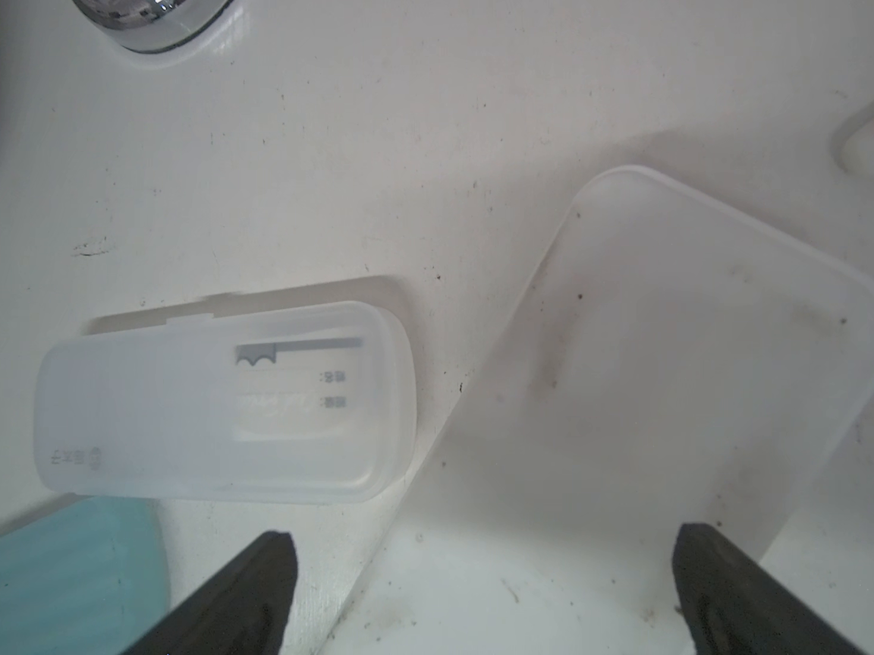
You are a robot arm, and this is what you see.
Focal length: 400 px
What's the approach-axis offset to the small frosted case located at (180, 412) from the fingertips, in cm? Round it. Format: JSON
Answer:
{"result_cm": 8}
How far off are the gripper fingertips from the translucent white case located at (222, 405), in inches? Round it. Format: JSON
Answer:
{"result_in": 5}
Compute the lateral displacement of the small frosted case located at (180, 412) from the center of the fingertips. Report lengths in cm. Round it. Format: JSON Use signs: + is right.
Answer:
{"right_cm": -13}
